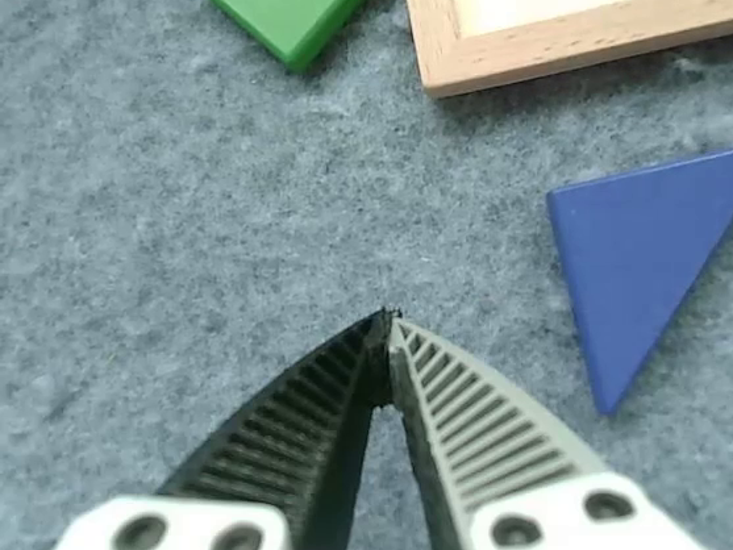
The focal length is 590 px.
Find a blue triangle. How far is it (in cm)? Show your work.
Position in the image: (638, 233)
Endpoints: (553, 191), (693, 279)
Apparent size = sqrt((693 - 553)^2 + (279 - 191)^2) = 165 px
Physical size ≈ 3.2 cm
Depth = focal length * physical size / apparent size = 590 * 3.2 / 165 = 11.4 cm
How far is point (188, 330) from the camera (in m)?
0.143
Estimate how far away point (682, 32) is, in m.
0.121
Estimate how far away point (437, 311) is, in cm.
13.3
